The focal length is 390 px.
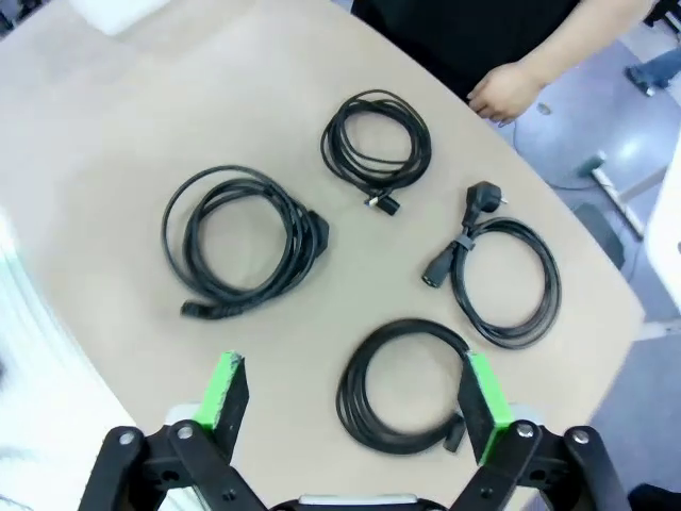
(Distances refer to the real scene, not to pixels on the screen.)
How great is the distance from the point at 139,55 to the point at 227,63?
5.82 inches

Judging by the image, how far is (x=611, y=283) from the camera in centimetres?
46.6

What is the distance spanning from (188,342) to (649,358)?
1981mm

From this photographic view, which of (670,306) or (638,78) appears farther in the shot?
(638,78)

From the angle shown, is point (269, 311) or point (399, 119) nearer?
point (269, 311)

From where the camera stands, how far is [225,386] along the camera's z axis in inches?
4.50

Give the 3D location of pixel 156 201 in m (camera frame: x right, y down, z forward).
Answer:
(-0.221, -0.073, 0.418)

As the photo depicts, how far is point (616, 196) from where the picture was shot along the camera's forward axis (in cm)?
151.7

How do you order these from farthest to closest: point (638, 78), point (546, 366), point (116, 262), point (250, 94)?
point (638, 78), point (250, 94), point (546, 366), point (116, 262)

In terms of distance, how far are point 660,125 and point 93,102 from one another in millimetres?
3008

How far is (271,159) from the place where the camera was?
0.447 m

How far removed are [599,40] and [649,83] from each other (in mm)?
2596

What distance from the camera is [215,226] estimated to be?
420mm

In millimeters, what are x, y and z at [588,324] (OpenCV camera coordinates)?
(336, 83, 446)

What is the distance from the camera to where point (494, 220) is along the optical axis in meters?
0.446

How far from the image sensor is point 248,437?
0.370 metres

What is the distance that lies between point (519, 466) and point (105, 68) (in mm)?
652

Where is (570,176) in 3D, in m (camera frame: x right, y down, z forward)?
(1.081, -0.412, 1.571)

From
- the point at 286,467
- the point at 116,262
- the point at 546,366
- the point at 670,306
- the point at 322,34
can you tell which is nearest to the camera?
the point at 286,467

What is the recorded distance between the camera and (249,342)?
0.395 m

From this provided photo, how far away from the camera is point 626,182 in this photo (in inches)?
65.09

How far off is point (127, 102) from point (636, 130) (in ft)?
8.502

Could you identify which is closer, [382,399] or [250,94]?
[382,399]
